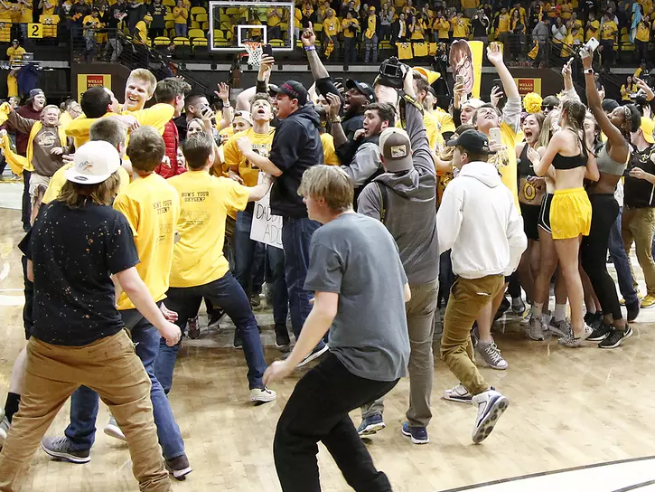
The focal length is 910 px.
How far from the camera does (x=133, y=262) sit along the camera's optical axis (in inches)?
137

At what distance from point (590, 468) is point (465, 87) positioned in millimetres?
3392

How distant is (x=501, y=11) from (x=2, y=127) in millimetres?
15275

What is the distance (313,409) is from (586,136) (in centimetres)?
393

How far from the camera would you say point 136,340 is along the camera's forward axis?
4354 mm

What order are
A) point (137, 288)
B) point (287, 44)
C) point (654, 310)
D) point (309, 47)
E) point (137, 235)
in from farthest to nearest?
point (287, 44), point (654, 310), point (309, 47), point (137, 235), point (137, 288)

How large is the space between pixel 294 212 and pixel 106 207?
7.74ft

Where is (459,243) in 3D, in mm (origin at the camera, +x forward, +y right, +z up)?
(5028, 722, 12)

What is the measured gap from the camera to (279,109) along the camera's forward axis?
5712mm

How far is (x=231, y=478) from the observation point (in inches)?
169

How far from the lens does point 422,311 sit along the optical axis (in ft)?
15.3

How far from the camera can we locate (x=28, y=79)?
2003cm

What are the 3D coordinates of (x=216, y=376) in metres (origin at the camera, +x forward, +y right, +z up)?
(5.93, -0.72, -0.85)

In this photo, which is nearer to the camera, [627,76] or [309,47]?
[309,47]

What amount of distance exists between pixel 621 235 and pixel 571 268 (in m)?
1.08

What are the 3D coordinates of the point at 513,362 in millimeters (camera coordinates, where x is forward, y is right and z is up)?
(6312, 1282, -800)

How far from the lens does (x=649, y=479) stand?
4.28 metres

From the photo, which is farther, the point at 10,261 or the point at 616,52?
the point at 616,52

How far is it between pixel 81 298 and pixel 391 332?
3.90ft

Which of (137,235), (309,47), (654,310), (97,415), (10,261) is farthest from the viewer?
(10,261)

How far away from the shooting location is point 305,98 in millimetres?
5740

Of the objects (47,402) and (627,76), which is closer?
(47,402)

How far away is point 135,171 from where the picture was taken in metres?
4.29
